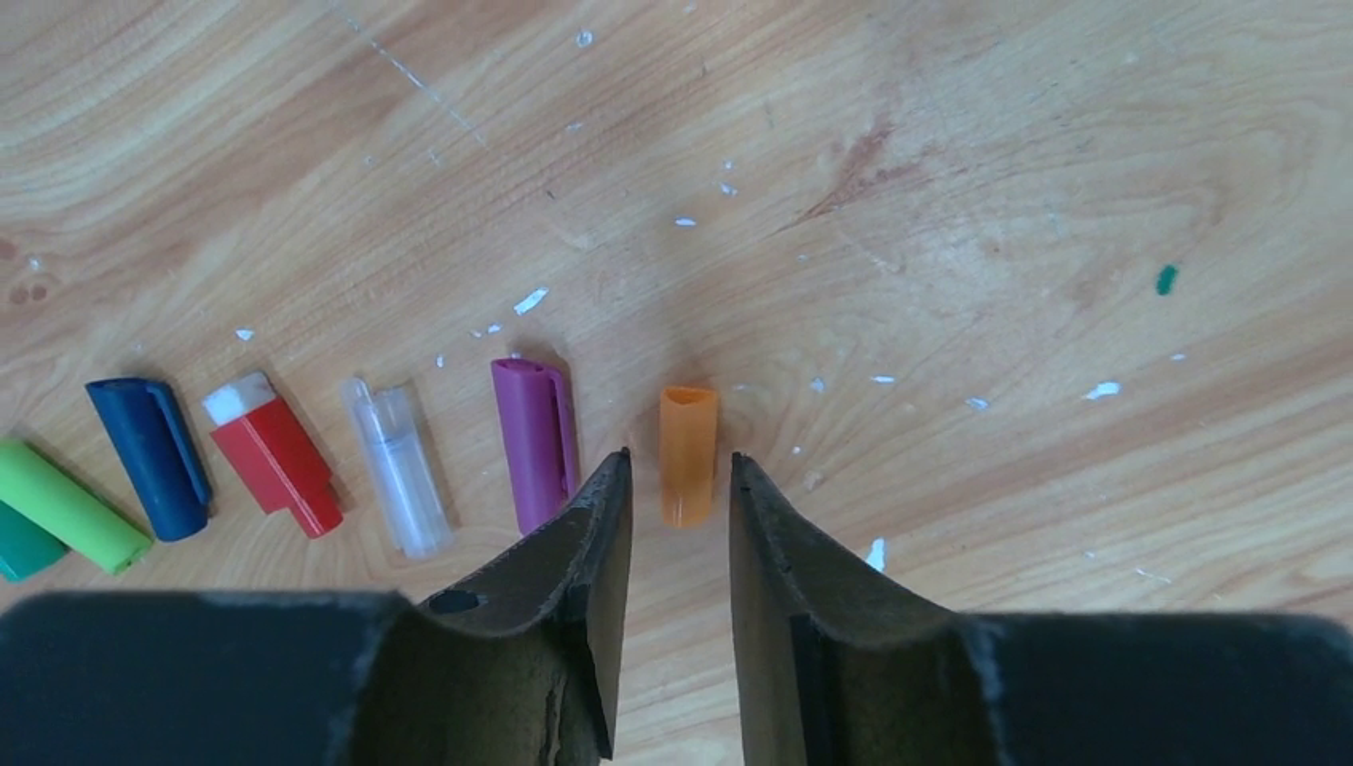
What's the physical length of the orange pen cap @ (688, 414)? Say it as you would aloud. three centimetres
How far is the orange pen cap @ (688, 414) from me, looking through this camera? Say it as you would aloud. fifteen centimetres
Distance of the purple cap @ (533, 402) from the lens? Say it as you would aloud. fifteen centimetres
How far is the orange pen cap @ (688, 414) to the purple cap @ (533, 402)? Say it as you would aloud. three centimetres
